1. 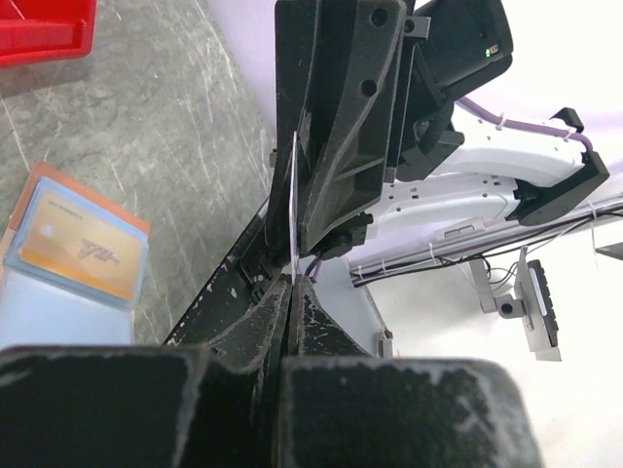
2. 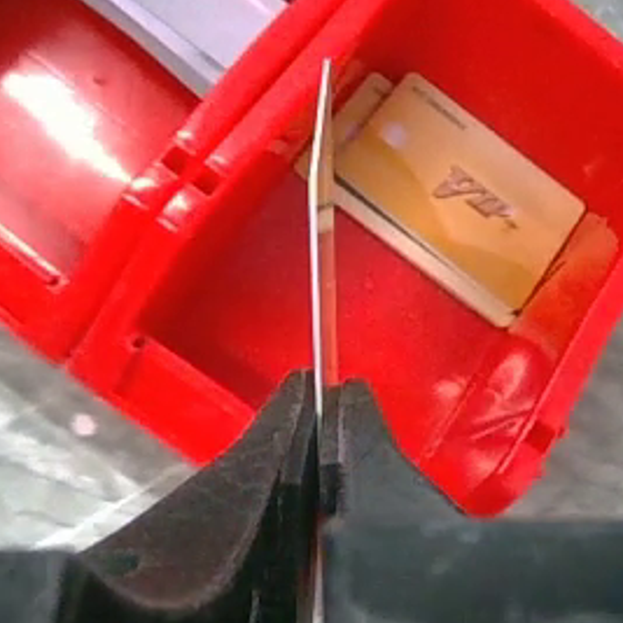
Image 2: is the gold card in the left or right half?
right
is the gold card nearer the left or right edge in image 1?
left
